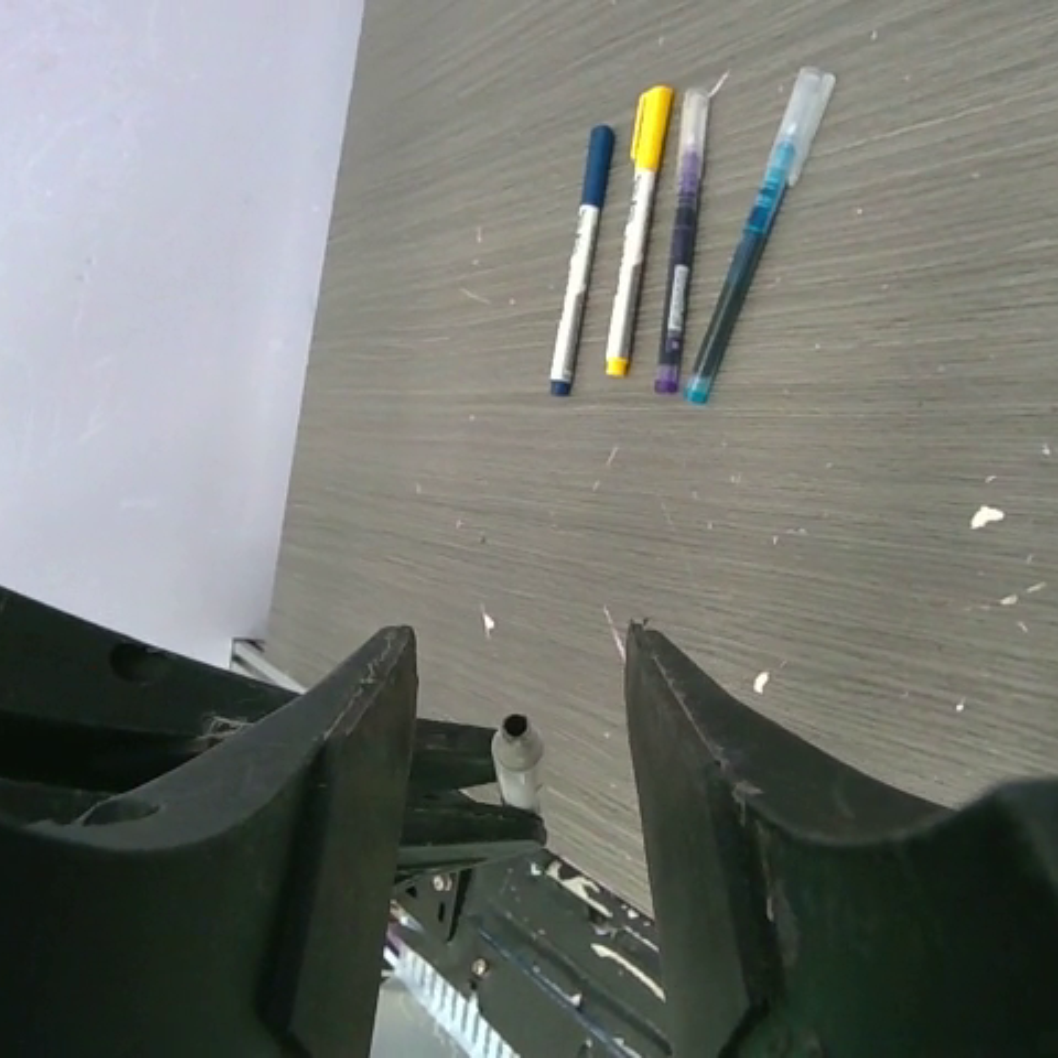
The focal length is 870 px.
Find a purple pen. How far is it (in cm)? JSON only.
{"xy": [697, 100], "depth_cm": 39.7}
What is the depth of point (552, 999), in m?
0.41
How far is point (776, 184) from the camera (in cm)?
35.6
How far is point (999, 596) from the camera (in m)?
0.28
